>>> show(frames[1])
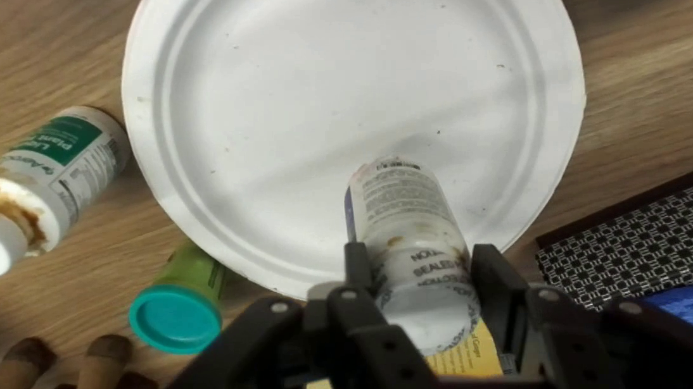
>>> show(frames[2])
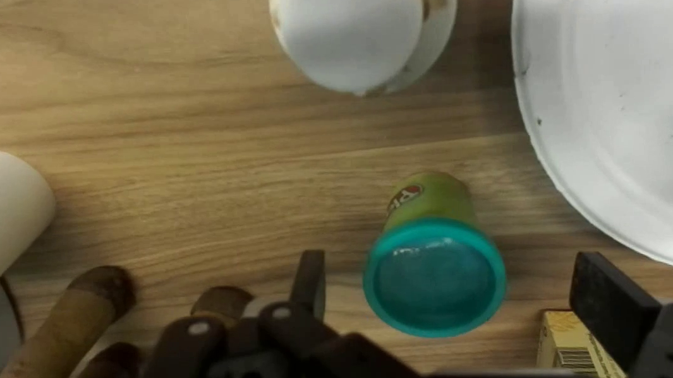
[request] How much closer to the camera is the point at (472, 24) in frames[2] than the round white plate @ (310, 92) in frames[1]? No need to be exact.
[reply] 6 cm
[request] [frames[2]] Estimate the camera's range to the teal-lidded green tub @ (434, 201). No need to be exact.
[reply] 17 cm
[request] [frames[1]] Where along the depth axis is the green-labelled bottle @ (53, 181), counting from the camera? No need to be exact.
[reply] 20 cm
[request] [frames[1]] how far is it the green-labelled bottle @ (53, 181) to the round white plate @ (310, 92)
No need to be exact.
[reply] 12 cm
